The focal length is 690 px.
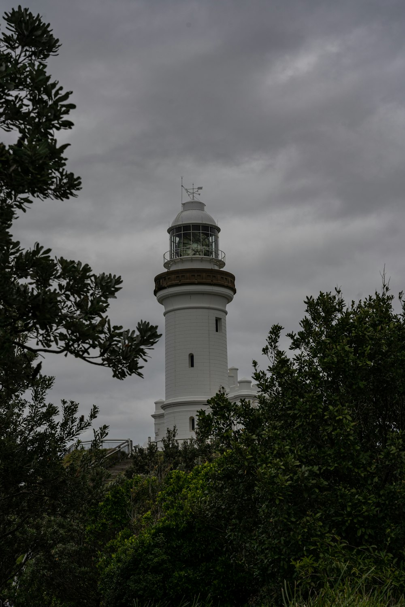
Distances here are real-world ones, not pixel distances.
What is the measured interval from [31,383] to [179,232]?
3801 centimetres

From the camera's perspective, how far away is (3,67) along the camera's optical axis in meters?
5.60

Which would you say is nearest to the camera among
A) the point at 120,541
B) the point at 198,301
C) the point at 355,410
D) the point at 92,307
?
the point at 92,307

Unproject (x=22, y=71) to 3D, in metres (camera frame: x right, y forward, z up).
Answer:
(-1.54, 5.92, 1.97)

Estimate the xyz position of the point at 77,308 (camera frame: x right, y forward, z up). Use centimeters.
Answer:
(-106, 591, -4)

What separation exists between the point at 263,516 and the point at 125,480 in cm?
774

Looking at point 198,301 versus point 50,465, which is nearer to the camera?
point 50,465

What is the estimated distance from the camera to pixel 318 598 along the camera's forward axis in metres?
7.54

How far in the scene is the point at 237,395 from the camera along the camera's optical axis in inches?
1613

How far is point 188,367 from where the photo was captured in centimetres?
4097

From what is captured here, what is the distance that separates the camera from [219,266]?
43406 mm

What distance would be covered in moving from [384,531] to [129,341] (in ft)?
18.7

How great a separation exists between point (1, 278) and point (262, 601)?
307 inches

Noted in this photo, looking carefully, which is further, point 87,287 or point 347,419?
point 347,419

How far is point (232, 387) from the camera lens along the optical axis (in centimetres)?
4297

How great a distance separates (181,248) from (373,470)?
3462 centimetres

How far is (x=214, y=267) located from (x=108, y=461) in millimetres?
31162

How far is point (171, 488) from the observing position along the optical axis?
53.6ft

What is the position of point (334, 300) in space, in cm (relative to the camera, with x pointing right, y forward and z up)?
(226, 1192, 5)

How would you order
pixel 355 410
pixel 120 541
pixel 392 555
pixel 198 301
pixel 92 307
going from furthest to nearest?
pixel 198 301, pixel 120 541, pixel 355 410, pixel 392 555, pixel 92 307

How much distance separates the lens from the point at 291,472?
31.6ft

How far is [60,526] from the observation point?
50.5ft

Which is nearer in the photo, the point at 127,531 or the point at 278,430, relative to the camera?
the point at 278,430
